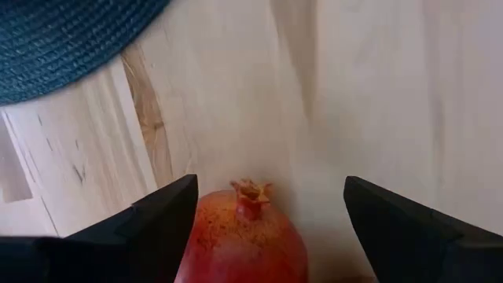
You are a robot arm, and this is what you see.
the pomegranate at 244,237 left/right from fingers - Left by 1.4 centimetres
